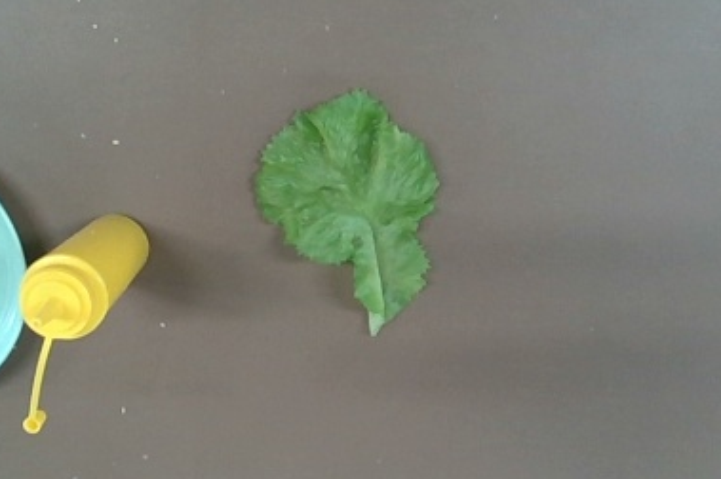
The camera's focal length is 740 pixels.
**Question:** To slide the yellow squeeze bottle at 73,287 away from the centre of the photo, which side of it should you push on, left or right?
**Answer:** right

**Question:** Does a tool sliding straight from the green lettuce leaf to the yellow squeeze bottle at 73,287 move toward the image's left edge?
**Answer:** yes

